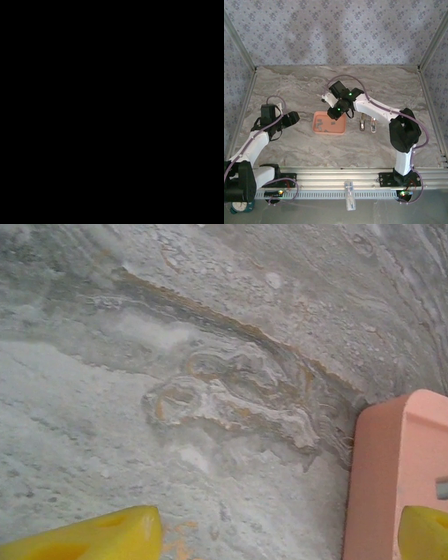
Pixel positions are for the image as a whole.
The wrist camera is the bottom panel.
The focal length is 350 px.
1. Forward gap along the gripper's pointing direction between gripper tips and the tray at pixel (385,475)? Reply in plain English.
Projected onto the approach axis, the distance from the fingertips to the tray at pixel (385,475) comes to 85 millimeters.
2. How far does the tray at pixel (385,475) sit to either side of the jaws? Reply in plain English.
Seen from the wrist camera, the tray at pixel (385,475) is offset from the fingertips by 59 millimeters to the right.
